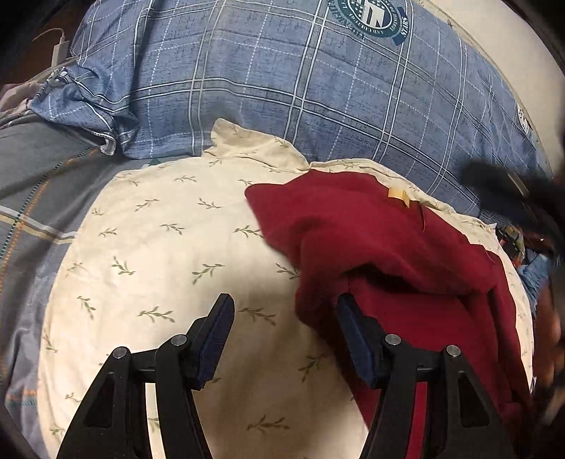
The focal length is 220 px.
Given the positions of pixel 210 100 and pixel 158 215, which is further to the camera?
pixel 210 100

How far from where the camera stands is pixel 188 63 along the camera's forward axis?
224 mm

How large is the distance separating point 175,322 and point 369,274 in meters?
0.154

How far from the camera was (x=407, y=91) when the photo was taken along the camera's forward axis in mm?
278

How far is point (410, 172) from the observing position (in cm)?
35.7

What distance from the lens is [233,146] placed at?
0.983 ft

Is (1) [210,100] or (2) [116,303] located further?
(1) [210,100]

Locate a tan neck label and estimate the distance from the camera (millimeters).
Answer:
(398,195), 315 millimeters

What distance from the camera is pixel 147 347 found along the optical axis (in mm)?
114

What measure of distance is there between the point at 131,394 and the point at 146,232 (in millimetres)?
157

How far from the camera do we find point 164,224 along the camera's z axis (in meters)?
0.184

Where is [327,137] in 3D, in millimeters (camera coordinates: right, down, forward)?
(69, -163, 315)

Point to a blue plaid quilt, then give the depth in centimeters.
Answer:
[282, 88], 26.6 centimeters

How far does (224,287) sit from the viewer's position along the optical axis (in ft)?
0.529

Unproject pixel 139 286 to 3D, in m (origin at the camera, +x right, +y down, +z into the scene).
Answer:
(-0.110, 0.034, 0.140)

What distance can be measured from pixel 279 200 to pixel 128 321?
171 millimetres

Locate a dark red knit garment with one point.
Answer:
(381, 247)

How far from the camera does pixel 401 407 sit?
0.043m

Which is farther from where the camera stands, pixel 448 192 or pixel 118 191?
pixel 448 192

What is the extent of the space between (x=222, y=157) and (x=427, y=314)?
1.004 ft

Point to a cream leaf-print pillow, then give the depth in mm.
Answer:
(169, 247), 170 mm
